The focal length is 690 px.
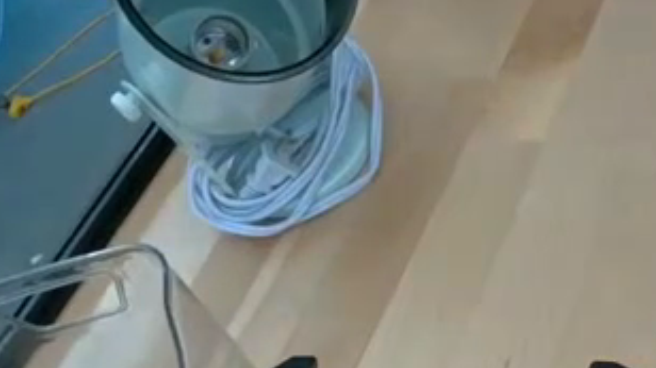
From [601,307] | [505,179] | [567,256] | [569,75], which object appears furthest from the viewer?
[569,75]

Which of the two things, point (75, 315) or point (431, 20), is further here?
point (431, 20)

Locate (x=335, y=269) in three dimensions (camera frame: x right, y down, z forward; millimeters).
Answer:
(5, 49, 388)

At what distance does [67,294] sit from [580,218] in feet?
1.115

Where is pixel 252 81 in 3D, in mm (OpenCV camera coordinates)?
(-32, -44, 312)

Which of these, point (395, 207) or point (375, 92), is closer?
point (395, 207)

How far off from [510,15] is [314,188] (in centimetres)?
17.8

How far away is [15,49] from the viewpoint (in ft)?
10.752

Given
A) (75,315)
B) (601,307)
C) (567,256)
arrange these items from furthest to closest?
(75,315)
(567,256)
(601,307)

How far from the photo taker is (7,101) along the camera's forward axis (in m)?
2.965

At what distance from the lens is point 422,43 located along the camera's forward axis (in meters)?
0.487

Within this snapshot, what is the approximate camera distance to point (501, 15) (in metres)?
0.467

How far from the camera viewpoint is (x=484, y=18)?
0.473m

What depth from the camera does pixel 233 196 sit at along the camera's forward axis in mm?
428

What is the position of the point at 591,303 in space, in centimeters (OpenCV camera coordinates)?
(12.0, 5.4, 30.2)

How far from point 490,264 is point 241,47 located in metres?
0.188

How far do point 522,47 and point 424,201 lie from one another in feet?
0.411

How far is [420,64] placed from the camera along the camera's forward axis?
472mm

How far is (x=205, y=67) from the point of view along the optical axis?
30.7 cm

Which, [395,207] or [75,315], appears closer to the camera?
[395,207]

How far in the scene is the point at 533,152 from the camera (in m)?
0.377

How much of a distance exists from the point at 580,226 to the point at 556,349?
0.225ft

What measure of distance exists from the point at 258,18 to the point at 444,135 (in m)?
0.127
